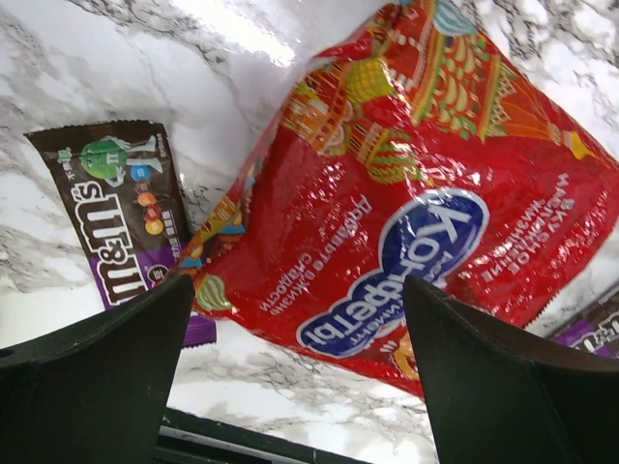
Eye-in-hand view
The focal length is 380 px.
Question: Next, the distance between the spot at pixel (481, 291) and the spot at pixel (281, 338). Give it in cm.
Answer: About 11.7 cm.

Question: Check if the spot at pixel (28, 52) is closer to camera than the spot at pixel (564, 271).
Answer: Yes.

Question: Is the spot at pixel (403, 408) or is the spot at pixel (481, 291) the farther one from the camera?
Answer: The spot at pixel (403, 408).

